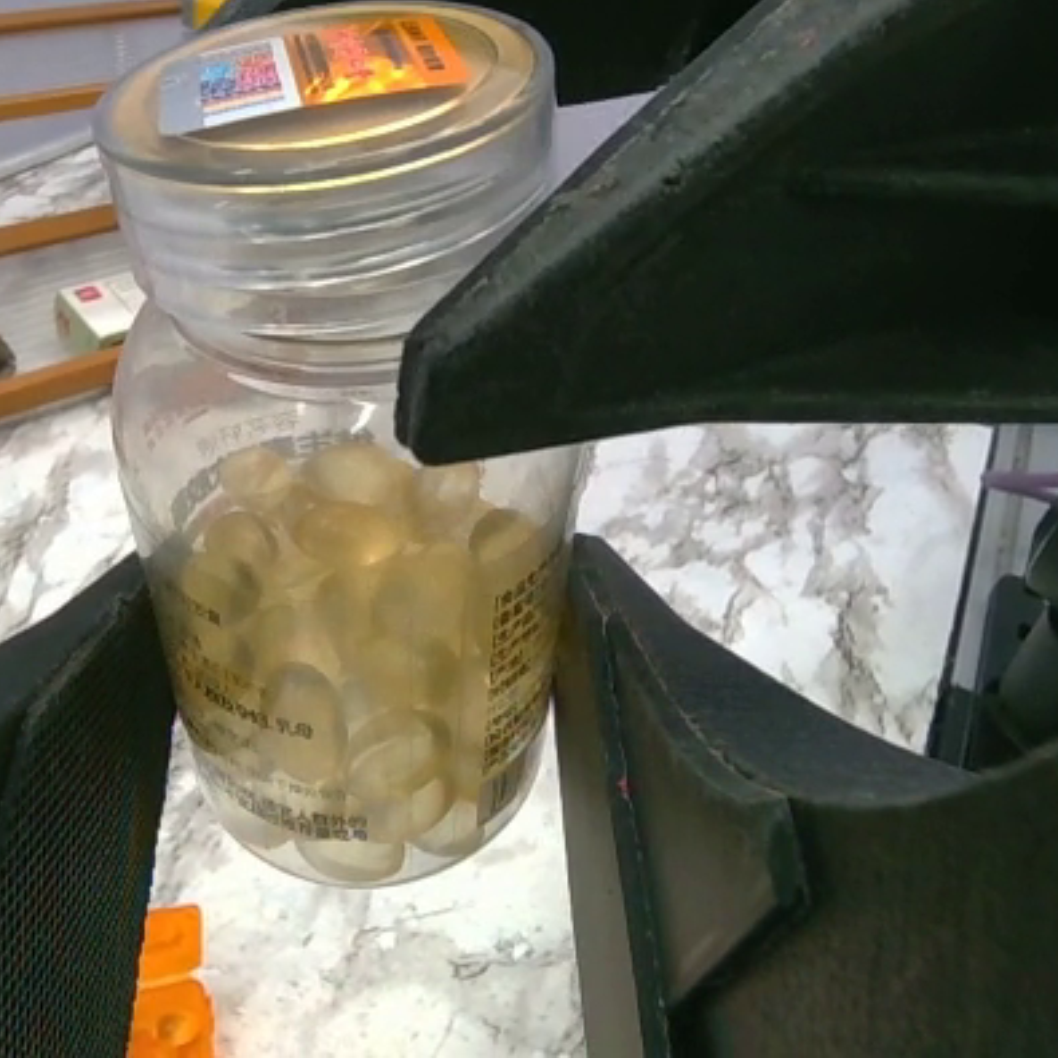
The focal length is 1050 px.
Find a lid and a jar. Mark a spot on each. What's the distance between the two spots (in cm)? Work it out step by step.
Lid: at (338, 92), depth: about 8.2 cm
Jar: at (314, 167), depth: about 7.6 cm
Offset across the image: about 0.8 cm
Depth offset = 8.2 - 7.6 = 0.6 cm
Straight-line distance = sqrt(offset across the image^2 + depth offset^2) = sqrt(0.8^2 + 0.6^2) = 1.0 cm
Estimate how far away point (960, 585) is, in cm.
53.2
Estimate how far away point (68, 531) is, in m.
0.49
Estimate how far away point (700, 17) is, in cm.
13.9
